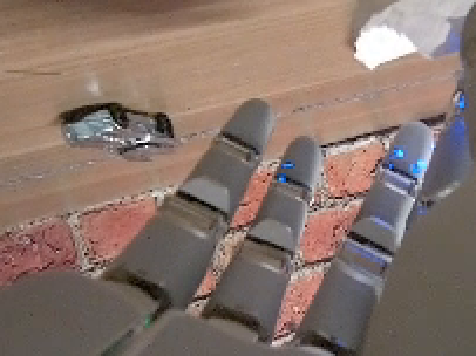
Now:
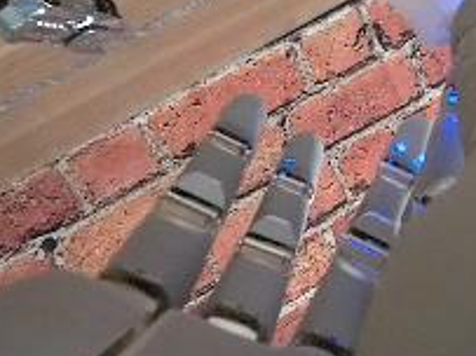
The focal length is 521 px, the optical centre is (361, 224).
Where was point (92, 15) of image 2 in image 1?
[151, 134]
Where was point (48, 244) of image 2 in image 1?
hidden
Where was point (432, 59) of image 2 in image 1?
hidden
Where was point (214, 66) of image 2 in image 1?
hidden
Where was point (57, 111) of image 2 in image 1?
[87, 181]
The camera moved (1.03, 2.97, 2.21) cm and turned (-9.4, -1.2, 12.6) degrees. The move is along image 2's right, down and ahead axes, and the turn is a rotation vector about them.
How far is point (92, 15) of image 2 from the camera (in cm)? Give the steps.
Match in image 1: (151, 134)
Lens distortion: small, but non-square pixels can throw off triangulation
Depth by eye ~ 25.8 cm
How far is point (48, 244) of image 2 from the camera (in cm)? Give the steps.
Match in image 1: hidden, so can't triangulate
Depth by eye ~ 59.6 cm
